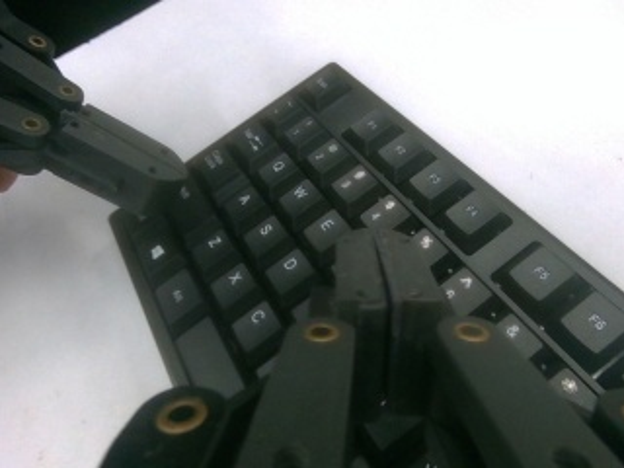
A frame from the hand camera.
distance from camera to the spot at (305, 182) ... 16.5 cm
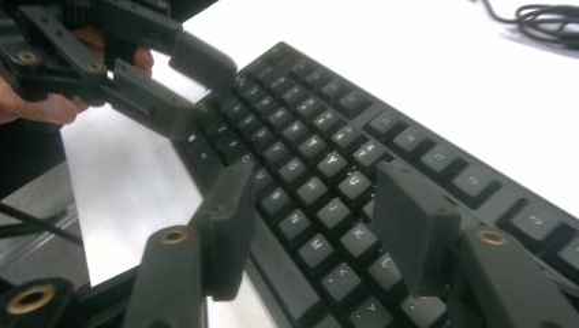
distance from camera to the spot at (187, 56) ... 18.6 cm
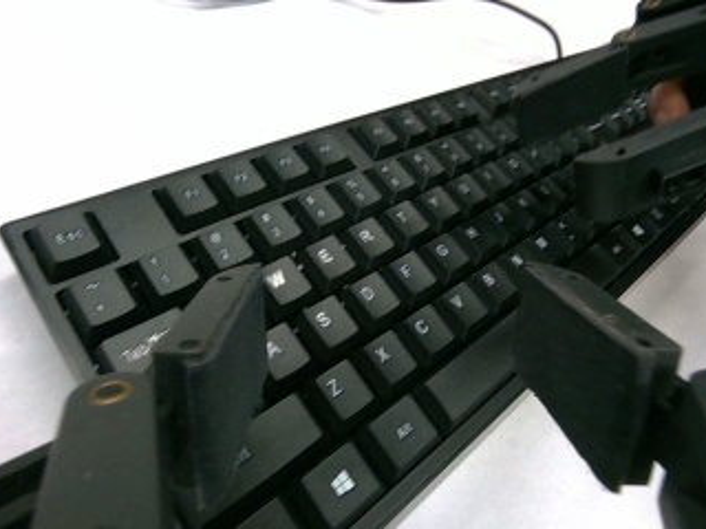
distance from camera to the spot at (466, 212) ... 19.8 cm
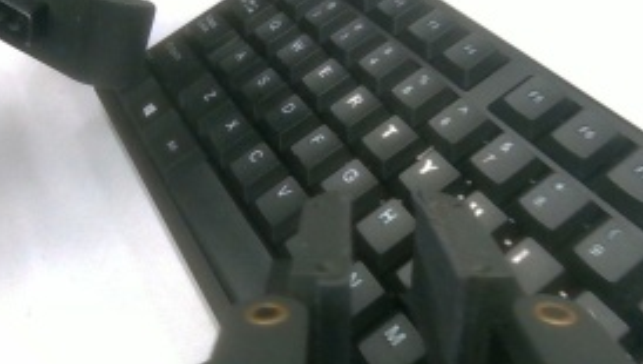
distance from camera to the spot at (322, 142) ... 16.6 cm
